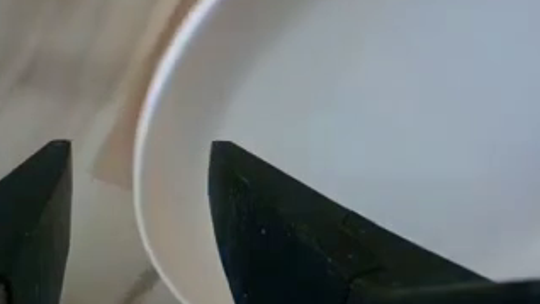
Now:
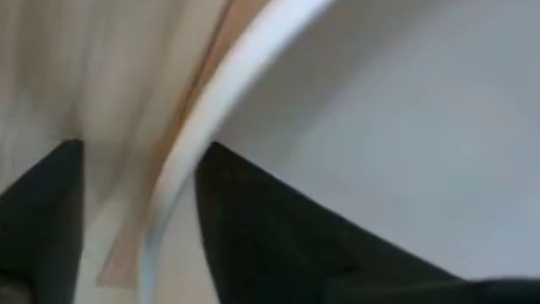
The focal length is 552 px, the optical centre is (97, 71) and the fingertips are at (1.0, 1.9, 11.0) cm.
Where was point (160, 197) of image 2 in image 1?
[151, 94]
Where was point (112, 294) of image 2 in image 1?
[109, 190]
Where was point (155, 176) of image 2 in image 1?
[148, 81]
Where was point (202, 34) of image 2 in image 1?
out of view
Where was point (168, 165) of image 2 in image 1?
[158, 73]
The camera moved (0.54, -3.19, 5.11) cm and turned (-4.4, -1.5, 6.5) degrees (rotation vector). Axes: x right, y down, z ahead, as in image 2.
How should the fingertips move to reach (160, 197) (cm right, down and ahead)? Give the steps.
Match in image 1: (151, 94)
Lens distortion: small
With the camera's turn undone = (151, 94) rotated by (4.4, 1.5, -6.5) degrees = (165, 45)
Disparity in y = 45 − 197 = -152 px
Pixels from centre = 45 − 71 = -26 px
Depth = (focal length × move down − pixels from centre × move ahead) ÷ disparity = (552 × (-3.19) − (-26) × 5.11) ÷ (-152) = (-1760.88 − (-132.86)) ÷ (-152) = -1628.02 ÷ (-152) = 10.7 cm
Right of the camera = (x − centre x) × depth ÷ focal length = (160 − 97) × 10.7 ÷ 552 = 1.2 cm
Down from the camera = (y − centre y) × depth ÷ focal length = (197 − 71) × 10.7 ÷ 552 = 2.4 cm
From the fingertips = (right, down, depth) − fingertips = (1.2, 2.4, 10.7) − (1.0, 1.9, 11.0) = (0.2, 0.5, -0.3) cm
Would the fingertips close on that exact spot? yes
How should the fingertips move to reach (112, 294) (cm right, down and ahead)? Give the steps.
Match in image 1: (109, 190)
Lens distortion: small
With the camera's turn undone = (109, 190) rotated by (4.4, 1.5, -6.5) degrees = (134, 144)
Disparity in y = 144 − 294 = -150 px
Pixels from centre = 144 − 71 = 73 px
Depth = (focal length × move down − pixels from centre × move ahead) ÷ disparity = (552 × (-3.19) − 73 × 5.11) ÷ (-150) = (-1760.88 − 373.03) ÷ (-150) = -2133.91 ÷ (-150) = 14.2 cm
Right of the camera = (x − centre x) × depth ÷ focal length = (112 − 97) × 14.2 ÷ 552 = 0.4 cm
Down from the camera = (y − centre y) × depth ÷ focal length = (294 − 71) × 14.2 ÷ 552 = 5.7 cm
From the fingertips = (right, down, depth) − fingertips = (0.4, 5.7, 14.2) − (1.0, 1.9, 11.0) = (-0.6, 3.8, 3.2) cm
Would the fingertips close on that exact spot? no
